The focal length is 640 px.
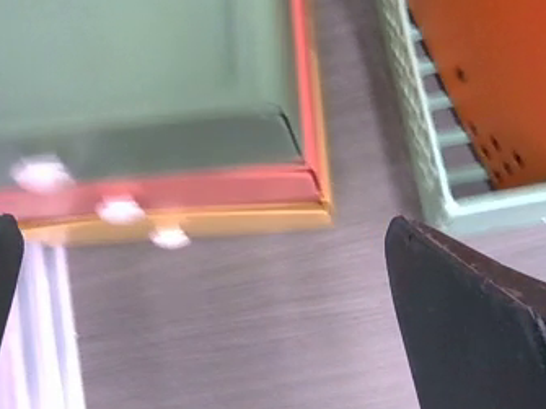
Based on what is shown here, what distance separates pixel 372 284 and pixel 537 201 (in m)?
0.116

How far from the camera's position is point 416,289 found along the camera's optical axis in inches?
5.29

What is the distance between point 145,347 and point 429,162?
0.204 metres

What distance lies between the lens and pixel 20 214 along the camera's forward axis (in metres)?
0.318

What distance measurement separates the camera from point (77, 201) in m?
0.290

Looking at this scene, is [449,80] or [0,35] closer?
[0,35]

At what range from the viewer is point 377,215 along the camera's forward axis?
0.391 meters

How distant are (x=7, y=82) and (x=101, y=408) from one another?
258 millimetres

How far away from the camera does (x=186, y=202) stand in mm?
306

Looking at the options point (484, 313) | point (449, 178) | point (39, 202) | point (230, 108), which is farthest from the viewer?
point (449, 178)

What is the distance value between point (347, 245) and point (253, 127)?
0.207 metres

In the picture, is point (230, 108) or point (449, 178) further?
point (449, 178)

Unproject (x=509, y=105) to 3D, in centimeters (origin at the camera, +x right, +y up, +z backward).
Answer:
(11.8, 5.0, -32.9)

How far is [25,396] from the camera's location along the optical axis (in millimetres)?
409

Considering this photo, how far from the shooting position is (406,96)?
0.366 m

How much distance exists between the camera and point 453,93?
1.262 feet

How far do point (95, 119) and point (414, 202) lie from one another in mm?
243

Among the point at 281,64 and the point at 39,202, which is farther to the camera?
the point at 39,202

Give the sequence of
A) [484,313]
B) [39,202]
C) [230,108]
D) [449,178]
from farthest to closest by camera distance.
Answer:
[449,178] > [39,202] > [230,108] > [484,313]

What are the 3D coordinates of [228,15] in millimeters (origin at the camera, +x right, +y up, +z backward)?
(-13, 57, -188)

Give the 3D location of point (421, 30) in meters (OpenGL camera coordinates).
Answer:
(0.091, 0.108, -0.398)

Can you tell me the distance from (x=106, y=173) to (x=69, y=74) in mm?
56

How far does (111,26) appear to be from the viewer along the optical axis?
0.195 metres
